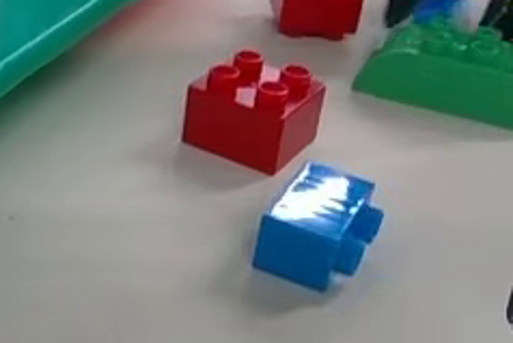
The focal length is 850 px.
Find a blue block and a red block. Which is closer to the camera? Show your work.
Blue block: at (320, 227), depth ≈ 19.5 cm
Red block: at (251, 117), depth ≈ 24.0 cm
Depths: 19.5 < 24.0
Closer: blue block
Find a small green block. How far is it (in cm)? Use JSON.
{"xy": [438, 65], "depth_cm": 28.4}
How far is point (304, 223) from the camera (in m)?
0.196
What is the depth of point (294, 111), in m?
0.240
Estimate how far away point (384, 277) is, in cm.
20.6
